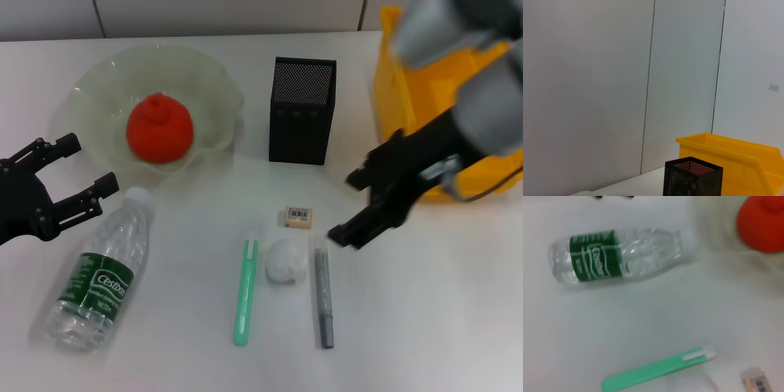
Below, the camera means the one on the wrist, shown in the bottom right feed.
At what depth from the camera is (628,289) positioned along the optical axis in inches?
14.92

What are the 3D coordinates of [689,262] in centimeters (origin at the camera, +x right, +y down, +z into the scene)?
(4.7, -4.1, 38.9)

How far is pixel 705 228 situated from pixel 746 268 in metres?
0.081

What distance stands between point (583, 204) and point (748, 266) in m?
0.261

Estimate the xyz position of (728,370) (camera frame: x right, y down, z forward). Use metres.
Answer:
(0.078, 0.080, 0.317)

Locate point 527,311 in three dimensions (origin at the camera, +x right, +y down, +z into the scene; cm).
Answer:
(-15.7, 2.2, 37.9)

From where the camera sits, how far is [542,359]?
0.346m

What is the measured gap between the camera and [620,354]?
338mm

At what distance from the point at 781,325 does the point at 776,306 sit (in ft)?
0.077

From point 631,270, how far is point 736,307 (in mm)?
130

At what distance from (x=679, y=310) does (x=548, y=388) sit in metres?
0.169

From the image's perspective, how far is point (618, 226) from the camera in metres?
0.433

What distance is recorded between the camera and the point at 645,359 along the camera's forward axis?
0.332 m

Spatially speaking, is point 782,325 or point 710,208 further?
point 710,208

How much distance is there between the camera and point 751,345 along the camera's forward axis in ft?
1.074

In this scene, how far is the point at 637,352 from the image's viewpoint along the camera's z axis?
0.337 meters

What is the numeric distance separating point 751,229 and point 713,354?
0.156m

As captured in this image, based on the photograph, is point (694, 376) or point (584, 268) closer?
point (694, 376)

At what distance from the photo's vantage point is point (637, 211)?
0.443m

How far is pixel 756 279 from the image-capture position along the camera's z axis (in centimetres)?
36.7

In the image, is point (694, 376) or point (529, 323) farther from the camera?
point (529, 323)
